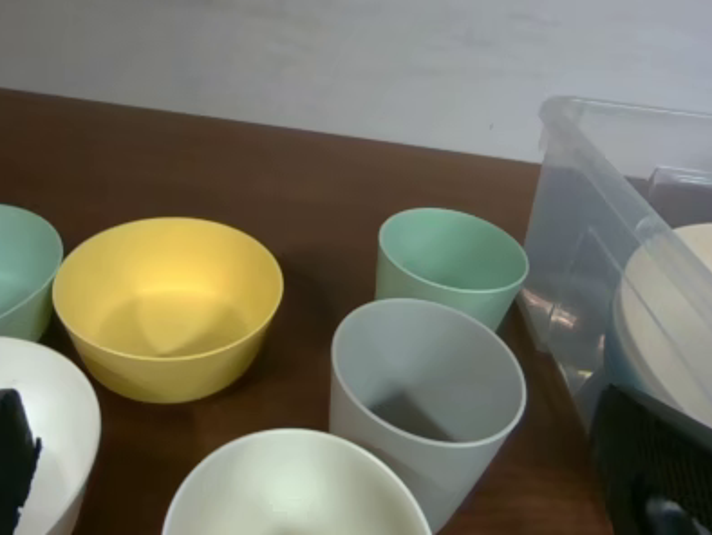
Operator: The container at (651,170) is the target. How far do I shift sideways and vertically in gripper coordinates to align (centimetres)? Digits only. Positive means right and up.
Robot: [22.1, -7.4]
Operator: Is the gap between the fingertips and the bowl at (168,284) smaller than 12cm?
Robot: no
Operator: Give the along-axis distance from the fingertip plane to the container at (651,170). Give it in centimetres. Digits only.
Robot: 28.9
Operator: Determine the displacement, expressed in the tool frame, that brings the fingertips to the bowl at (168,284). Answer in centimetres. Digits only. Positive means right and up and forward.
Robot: [-9.4, -13.2, 24.0]
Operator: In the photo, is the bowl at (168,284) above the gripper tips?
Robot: yes
